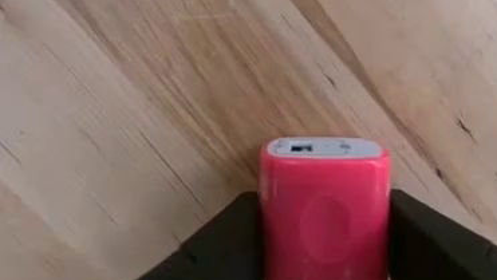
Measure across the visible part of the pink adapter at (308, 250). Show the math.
Actual size ≈ 2.6 cm
Opposite edges: (265, 250), (386, 250)
Size in the image = 386 - 265 = 121 px
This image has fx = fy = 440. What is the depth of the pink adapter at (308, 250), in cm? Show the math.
Distance from the camera = focal length * actual size / size in the image = 440 * 2.6 / 121 = 9.5 cm
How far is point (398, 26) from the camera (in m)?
0.11
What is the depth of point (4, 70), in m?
0.11
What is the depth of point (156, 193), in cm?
11.8
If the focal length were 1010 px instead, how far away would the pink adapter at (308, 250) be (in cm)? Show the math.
Distance from the camera = focal length * actual size / size in the image = 1010 * 2.6 / 121 = 21.7 cm
